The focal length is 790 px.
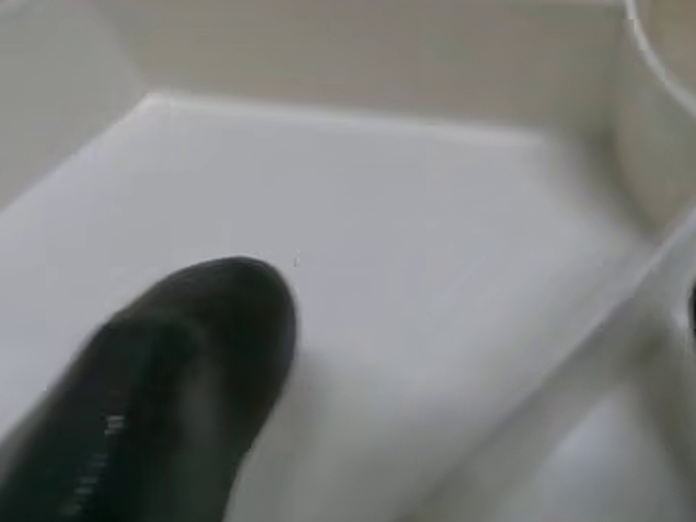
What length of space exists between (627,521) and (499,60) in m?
0.076

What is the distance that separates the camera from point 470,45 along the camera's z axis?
134 mm

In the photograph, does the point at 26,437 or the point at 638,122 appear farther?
the point at 638,122

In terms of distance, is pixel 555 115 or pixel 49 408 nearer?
pixel 49 408

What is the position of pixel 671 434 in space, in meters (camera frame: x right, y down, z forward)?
(0.042, 0.023, 0.100)

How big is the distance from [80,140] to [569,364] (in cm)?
11.1

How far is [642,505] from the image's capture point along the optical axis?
9.7 cm

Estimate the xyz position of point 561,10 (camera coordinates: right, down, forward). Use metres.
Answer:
(0.035, -0.041, 0.124)

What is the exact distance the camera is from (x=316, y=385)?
116 millimetres

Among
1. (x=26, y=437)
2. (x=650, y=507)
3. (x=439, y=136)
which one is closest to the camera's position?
(x=26, y=437)

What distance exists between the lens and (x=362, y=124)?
15.0 centimetres

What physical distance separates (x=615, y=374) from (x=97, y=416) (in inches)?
2.67

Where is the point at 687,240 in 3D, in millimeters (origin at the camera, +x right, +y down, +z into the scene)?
(47, -3, 106)

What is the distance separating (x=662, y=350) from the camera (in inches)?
4.04

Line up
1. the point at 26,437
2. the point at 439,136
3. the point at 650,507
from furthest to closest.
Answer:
the point at 439,136, the point at 650,507, the point at 26,437

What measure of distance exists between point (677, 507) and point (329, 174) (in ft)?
0.264

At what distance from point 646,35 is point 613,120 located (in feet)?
0.054

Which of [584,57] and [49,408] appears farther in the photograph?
[584,57]

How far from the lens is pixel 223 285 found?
3.52 inches

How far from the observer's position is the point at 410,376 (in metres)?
0.114

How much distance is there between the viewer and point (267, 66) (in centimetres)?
15.6

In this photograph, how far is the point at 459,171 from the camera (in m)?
0.135

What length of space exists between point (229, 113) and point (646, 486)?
109 millimetres
